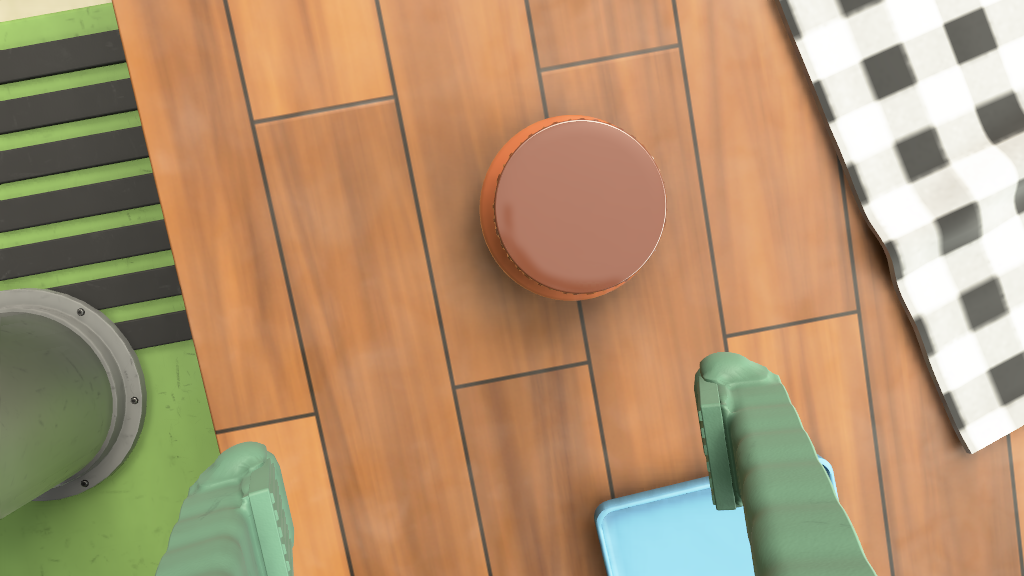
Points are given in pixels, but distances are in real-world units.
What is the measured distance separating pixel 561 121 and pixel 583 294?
0.290 feet

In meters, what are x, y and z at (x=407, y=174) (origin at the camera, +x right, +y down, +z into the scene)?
(-0.058, -0.063, 0.363)

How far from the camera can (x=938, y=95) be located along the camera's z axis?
0.36 meters

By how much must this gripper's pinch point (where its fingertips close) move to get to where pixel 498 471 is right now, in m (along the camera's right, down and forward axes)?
(-0.002, 0.051, 0.155)

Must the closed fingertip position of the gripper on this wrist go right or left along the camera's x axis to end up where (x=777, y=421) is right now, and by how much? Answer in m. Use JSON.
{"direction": "right", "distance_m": 0.076}

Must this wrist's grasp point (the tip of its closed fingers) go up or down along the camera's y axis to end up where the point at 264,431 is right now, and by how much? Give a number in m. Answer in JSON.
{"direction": "down", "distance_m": 0.026}

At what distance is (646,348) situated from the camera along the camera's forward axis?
378 mm

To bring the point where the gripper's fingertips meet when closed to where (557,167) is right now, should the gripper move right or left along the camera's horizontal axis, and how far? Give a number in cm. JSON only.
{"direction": "right", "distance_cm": 2.7}

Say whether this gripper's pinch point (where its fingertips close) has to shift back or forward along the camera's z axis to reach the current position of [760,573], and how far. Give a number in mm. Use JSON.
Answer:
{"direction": "back", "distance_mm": 111}

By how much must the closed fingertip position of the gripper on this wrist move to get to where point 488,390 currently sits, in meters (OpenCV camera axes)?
(-0.007, 0.002, 0.150)

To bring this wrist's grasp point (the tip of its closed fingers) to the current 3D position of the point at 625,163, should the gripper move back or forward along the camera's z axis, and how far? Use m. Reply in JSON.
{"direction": "forward", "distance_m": 0.076}

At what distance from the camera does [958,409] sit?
382 millimetres

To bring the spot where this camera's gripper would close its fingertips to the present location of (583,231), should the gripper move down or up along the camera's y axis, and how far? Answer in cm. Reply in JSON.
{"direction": "up", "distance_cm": 8.3}

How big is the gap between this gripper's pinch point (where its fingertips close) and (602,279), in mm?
113

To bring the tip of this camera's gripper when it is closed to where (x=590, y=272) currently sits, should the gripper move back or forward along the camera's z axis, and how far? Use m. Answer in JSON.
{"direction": "forward", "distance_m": 0.081}

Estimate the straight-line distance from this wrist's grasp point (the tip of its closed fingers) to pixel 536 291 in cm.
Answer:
12.6

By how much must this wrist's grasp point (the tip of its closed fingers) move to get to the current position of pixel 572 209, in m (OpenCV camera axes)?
(0.034, -0.094, 0.078)

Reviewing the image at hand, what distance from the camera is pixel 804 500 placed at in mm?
129

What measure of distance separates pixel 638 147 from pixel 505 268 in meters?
0.09

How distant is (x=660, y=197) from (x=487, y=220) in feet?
0.28
